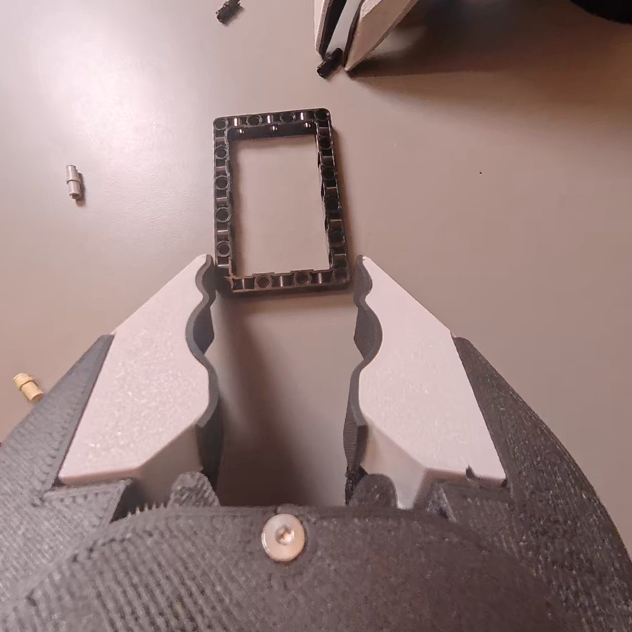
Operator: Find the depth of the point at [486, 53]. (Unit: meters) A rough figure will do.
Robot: Estimated at 0.18 m.
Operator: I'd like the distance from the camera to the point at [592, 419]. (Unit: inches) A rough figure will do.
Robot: Its depth is about 6 in.
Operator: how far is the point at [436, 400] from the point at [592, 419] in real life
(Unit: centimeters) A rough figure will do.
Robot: Roughly 11 cm.
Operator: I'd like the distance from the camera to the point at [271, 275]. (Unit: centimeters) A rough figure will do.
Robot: 15 cm from the camera.
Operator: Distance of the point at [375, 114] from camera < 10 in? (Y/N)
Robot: Y
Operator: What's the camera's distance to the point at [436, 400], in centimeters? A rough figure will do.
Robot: Roughly 8 cm from the viewpoint.
